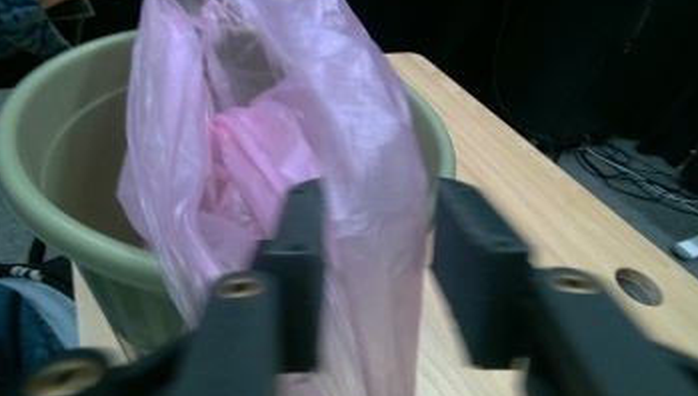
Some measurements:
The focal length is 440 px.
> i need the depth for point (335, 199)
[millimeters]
Around 124 mm.
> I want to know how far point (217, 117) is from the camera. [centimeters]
16.8 cm or so.
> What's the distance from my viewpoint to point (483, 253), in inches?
Roughly 3.0 in from the viewpoint.
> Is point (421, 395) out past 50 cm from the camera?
Nope
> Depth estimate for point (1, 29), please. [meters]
Depth: 0.367 m.
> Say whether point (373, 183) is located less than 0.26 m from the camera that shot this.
Yep
